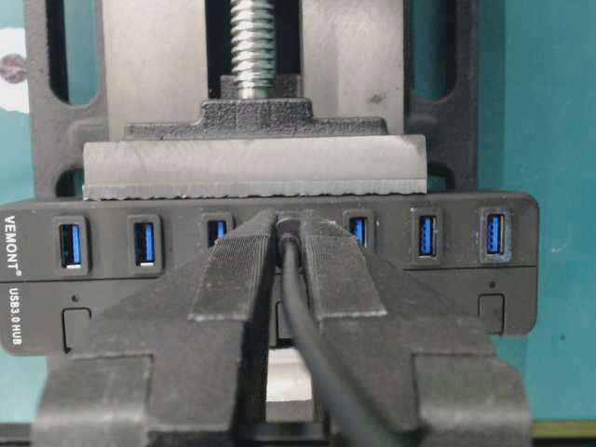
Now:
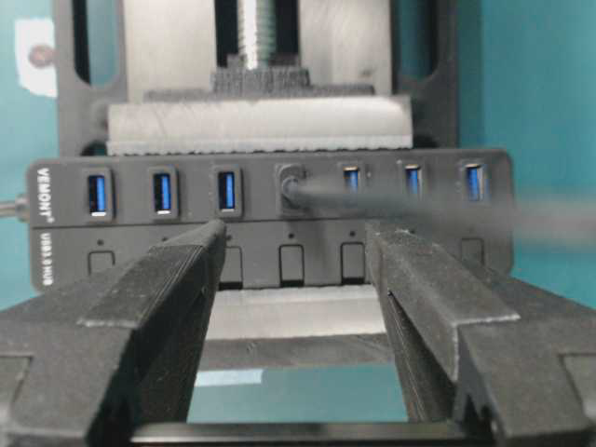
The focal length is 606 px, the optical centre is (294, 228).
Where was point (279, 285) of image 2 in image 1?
[276, 344]
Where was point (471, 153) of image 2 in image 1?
[493, 199]
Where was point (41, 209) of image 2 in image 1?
[9, 261]
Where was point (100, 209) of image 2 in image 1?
[74, 261]
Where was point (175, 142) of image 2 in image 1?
[159, 186]
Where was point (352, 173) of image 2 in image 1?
[358, 222]
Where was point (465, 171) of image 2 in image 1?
[485, 220]
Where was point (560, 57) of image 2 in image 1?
out of view
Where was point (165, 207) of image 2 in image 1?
[148, 259]
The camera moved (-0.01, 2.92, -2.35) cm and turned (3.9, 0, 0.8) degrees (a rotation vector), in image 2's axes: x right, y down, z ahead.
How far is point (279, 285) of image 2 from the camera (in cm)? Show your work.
Same point in image 1: (276, 344)
Lens distortion: small
Corrected for the turn = (276, 344) rotated by (-3.9, 0, -0.8) degrees = (278, 388)
Disparity in y = 388 - 285 = 103 px
Pixels from centre = 388 - 228 = 160 px
Depth = (focal length × move down - pixels from centre × move ahead) / disparity = (606 × 2.92 - 160 × (-2.35)) / 103 = (1769.52 - (-376)) / 103 = 2145.52 / 103 = 20.8 cm
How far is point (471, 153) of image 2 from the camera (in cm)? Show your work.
Same point in image 1: (493, 199)
Lens distortion: small
Corrected for the turn = (493, 199) rotated by (-3.9, 0, -0.8) degrees = (493, 237)
Disparity in y = 237 - 153 = 84 px
Pixels from centre = 237 - 228 = 9 px
Depth = (focal length × move down - pixels from centre × move ahead) / disparity = (606 × 2.92 - 9 × (-2.35)) / 84 = (1769.52 - (-21.15)) / 84 = 1790.67 / 84 = 21.3 cm
